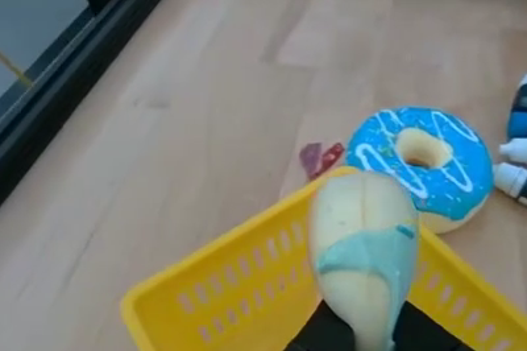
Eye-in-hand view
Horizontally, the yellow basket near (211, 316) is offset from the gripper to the left.
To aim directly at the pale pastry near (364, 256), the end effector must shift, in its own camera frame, up.
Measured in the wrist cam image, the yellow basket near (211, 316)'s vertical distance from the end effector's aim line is 4.1 centimeters down.
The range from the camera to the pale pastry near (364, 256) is 8.6 centimeters.
